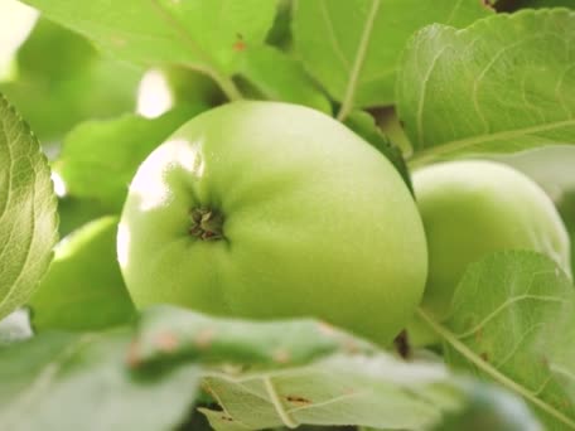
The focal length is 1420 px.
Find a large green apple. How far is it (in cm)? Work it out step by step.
Location: (274, 223)
Edges: (130, 195), (425, 251)
Span in pixels = √((425 - 130)² + (251 - 195)²) = 300 px
True span ≈ 6.4 cm
Depth = focal length × true span / span in pixels = 1420 × 6.4 / 300 = 30.3 cm
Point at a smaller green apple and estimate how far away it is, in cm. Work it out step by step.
Location: (481, 221)
Edges: (426, 233), (552, 204)
Span in pixels = √((552 - 426)² + (233 - 204)²) = 129 px
True span ≈ 3.4 cm
Depth = focal length × true span / span in pixels = 1420 × 3.4 / 129 = 37.4 cm
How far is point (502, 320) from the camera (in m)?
0.329
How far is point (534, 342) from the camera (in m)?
0.322
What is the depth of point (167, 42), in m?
0.353
